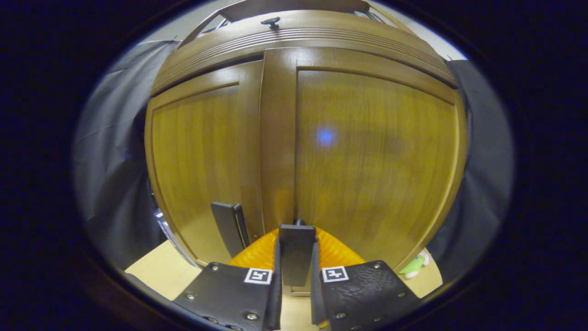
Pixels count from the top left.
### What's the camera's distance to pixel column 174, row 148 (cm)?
From the lens, pixel column 174, row 148 is about 16.5cm away.

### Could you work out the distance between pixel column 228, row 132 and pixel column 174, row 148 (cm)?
Pixel column 228, row 132 and pixel column 174, row 148 are 10.9cm apart.

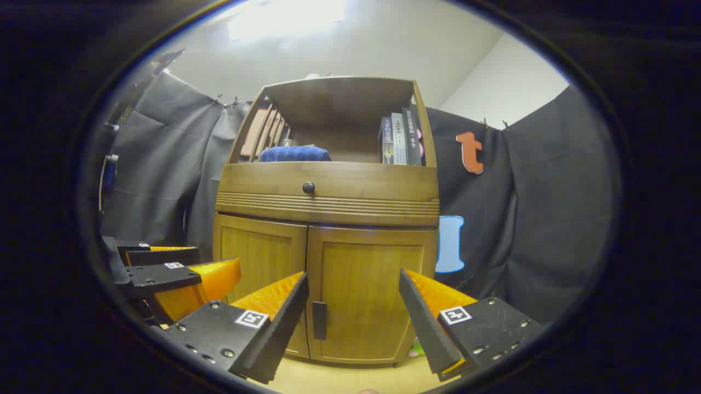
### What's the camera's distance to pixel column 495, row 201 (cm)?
From the lens, pixel column 495, row 201 is about 69.6cm away.

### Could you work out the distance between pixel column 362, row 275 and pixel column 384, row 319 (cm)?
Pixel column 362, row 275 and pixel column 384, row 319 are 13.7cm apart.

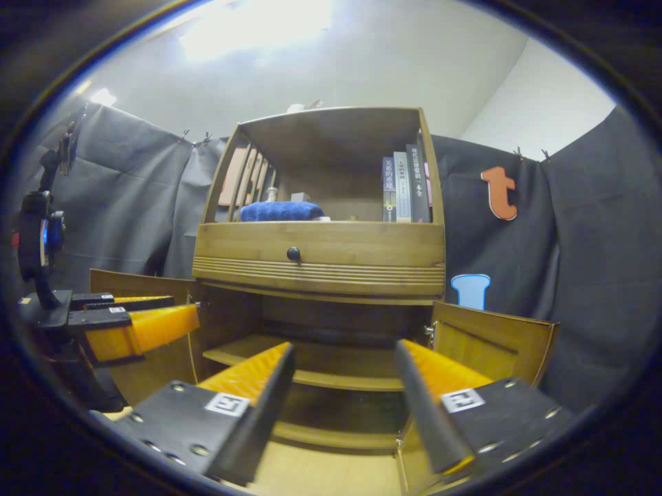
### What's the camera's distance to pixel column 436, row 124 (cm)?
From the lens, pixel column 436, row 124 is about 204.9cm away.

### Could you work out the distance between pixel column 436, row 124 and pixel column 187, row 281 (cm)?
Pixel column 436, row 124 and pixel column 187, row 281 are 289.8cm apart.

